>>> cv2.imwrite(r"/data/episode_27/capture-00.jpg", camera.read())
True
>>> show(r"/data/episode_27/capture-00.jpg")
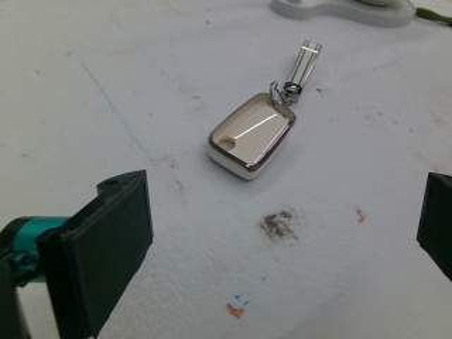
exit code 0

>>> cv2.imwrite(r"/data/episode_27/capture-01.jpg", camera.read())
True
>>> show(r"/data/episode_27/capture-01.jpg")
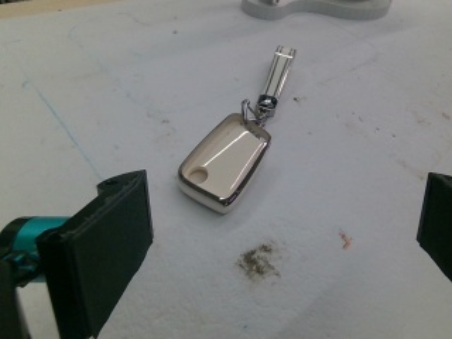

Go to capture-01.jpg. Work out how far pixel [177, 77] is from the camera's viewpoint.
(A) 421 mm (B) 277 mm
(B)
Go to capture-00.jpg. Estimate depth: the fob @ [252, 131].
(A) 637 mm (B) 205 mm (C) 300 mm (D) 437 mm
(B)
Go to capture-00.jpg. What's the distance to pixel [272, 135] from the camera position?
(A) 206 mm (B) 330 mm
(A)
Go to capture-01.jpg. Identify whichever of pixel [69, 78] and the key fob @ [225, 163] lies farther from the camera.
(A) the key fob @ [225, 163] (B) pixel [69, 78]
(B)
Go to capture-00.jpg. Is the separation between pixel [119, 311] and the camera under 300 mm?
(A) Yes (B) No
(A)
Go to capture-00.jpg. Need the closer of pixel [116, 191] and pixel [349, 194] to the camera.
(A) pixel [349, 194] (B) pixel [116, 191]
(B)
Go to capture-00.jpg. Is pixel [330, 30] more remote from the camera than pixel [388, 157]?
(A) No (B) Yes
(B)
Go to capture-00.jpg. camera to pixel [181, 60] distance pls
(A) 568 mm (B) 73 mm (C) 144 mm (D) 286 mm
(D)
